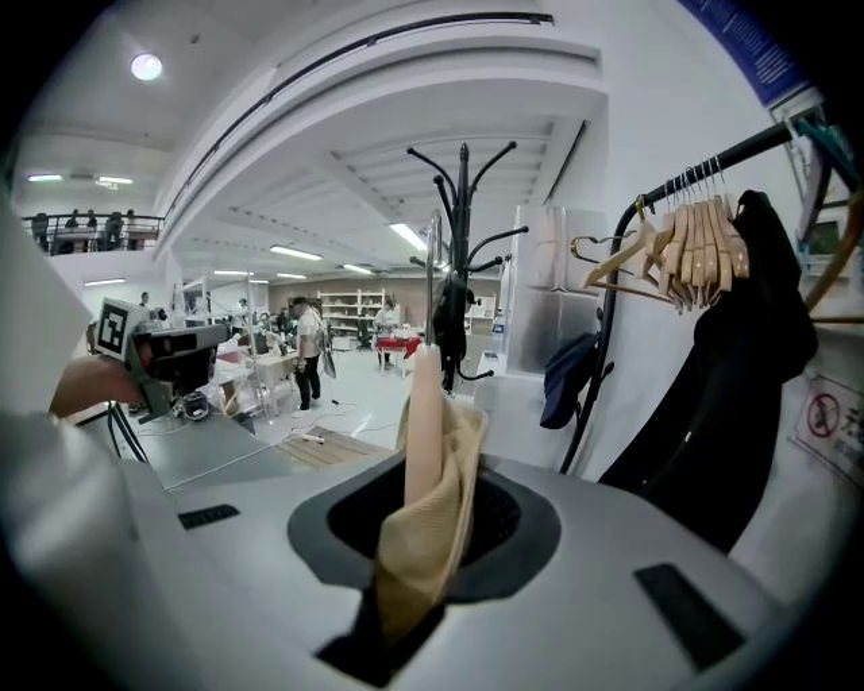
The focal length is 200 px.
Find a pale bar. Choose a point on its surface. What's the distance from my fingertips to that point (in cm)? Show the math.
Where the fingertips would meet: pixel (419, 442), depth ≈ 10.7 cm
Pale bar: pixel (423, 405), depth ≈ 8.6 cm
Ahead = object depth − fingertip depth = 8.6 − 10.7 = -2.1 cm
Right of the fingertips ≈ 0.3 cm
Down from the fingertips ≈ -2.8 cm
Total distance = √(ahead² + right² + down²) = √((-2.1)² + 0.3² + (-2.8)²) = 3.5 cm
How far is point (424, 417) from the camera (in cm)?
8.2
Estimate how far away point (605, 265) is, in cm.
26.0
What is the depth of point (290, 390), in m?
3.023
